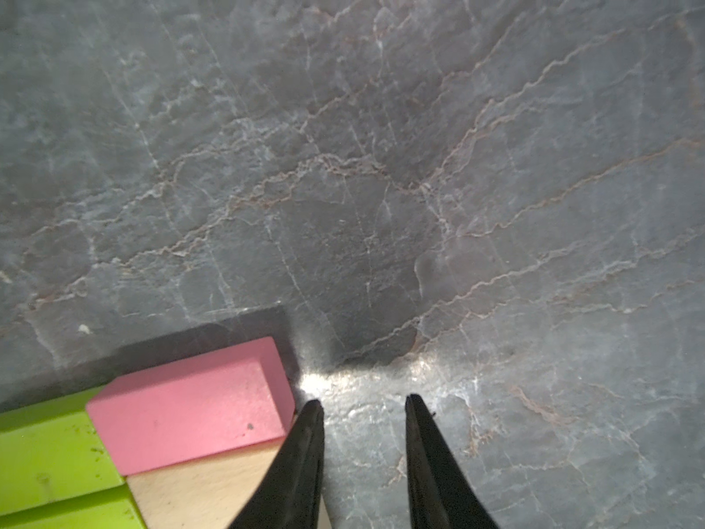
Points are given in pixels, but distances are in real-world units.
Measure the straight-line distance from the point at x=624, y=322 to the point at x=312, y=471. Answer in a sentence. A string stretched from the point at x=624, y=322 to the point at x=312, y=471 would measure 11.8 cm.
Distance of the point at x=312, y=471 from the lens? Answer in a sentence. The distance from the camera to the point at x=312, y=471 comes out to 7.9 cm.
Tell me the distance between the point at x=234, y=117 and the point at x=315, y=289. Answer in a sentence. Between the point at x=234, y=117 and the point at x=315, y=289, the distance is 5.8 cm.
